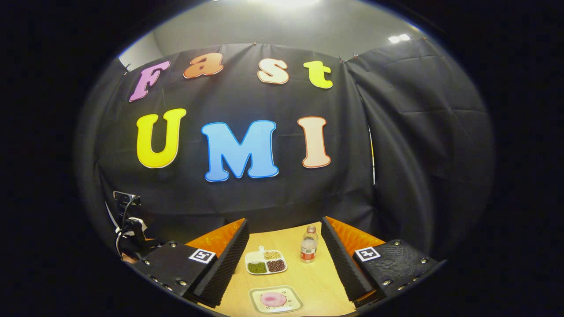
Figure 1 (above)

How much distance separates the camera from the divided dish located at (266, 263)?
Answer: approximately 40.5cm
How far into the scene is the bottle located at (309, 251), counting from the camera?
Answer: approximately 39.6cm
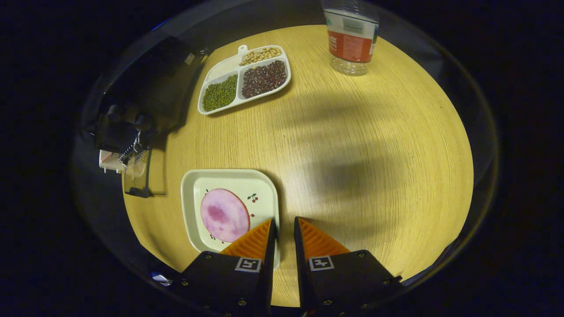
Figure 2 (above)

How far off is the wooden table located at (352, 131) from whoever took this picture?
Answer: approximately 13.5cm
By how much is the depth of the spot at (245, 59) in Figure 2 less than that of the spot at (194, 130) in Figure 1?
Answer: 33.6cm
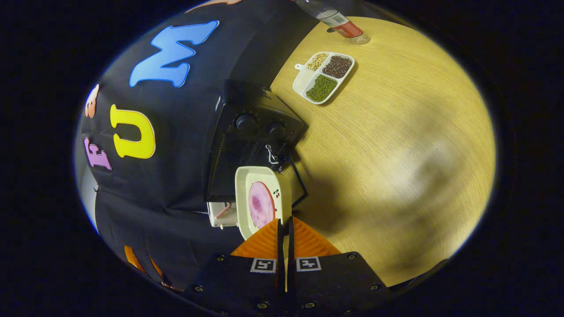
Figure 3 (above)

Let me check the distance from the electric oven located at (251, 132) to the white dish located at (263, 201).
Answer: approximately 14.0cm
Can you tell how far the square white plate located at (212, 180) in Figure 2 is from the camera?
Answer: approximately 16.8cm
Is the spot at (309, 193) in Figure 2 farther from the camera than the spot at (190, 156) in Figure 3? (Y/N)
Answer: N
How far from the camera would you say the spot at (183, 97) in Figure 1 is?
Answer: approximately 46.7cm
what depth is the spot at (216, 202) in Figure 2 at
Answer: approximately 16.0cm
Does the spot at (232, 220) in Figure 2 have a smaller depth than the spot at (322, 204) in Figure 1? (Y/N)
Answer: Y
